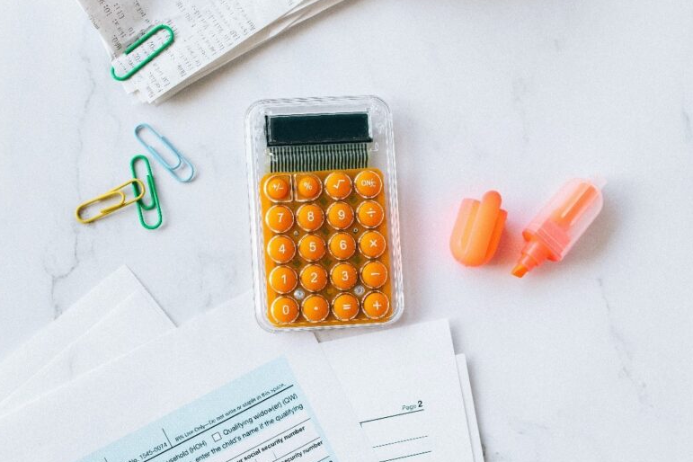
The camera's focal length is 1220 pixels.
The highlighter pen, length end to end? Reply in plain English.
The physical length of the highlighter pen comes to roughly 4.9 centimeters.
What's the minimum gripper opening that fits around the highlighter pen? Reply in plain English.
For the highlighter pen, the width is 1.8 centimeters.
I'd like the distance from the camera to the blue paper clip near column 159, row 157. Reply in plain English.
The blue paper clip near column 159, row 157 appears at a camera distance of 47.4 centimeters.
Which has the bigger maximum extent, the clear plastic calculator near column 324, row 212 or the yellow paper clip near column 110, row 197? Reply in plain English.
Setting the clear plastic calculator near column 324, row 212 against the yellow paper clip near column 110, row 197, the bigger one is the clear plastic calculator.
Work out how long the paper clip near column 152, row 194 is. Reply in plain English.
The length of the paper clip near column 152, row 194 is about 2.9 centimeters.
